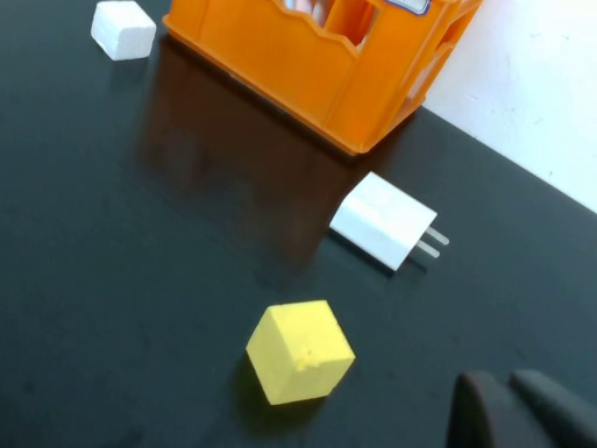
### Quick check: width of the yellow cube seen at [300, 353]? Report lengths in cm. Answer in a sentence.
The estimated width of the yellow cube seen at [300, 353] is 4.9 centimeters.

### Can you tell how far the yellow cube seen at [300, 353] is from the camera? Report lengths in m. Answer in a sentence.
Along the camera's viewing axis, the yellow cube seen at [300, 353] is 0.332 meters out.

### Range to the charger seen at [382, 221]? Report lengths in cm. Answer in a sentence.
Looking through the camera, the charger seen at [382, 221] is about 43.6 centimeters away.

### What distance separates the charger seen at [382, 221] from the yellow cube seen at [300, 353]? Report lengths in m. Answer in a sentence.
The yellow cube seen at [300, 353] lies at a distance from the charger seen at [382, 221] of about 0.137 meters.

